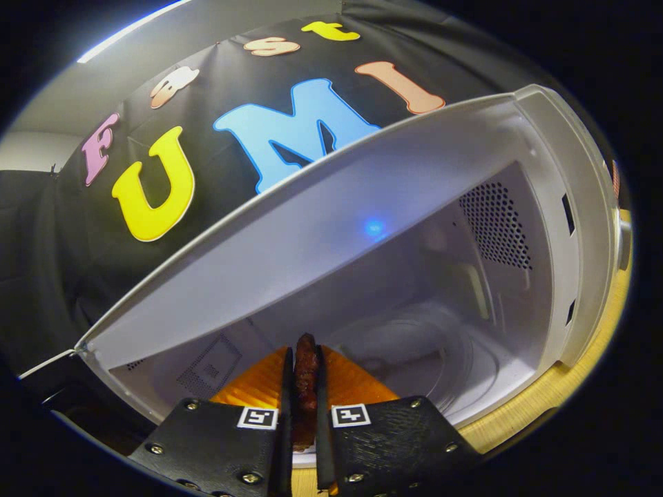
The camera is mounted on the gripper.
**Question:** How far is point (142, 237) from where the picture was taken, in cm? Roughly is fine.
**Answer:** The depth is 45 centimetres.

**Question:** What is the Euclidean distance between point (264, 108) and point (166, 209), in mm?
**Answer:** I get 389 millimetres.

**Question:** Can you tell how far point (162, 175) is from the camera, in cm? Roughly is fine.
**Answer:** 45 centimetres.

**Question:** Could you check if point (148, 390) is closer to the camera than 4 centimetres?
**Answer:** No.

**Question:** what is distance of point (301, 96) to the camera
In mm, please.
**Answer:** It's 455 millimetres away.

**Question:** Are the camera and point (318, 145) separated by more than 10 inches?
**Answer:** Yes.

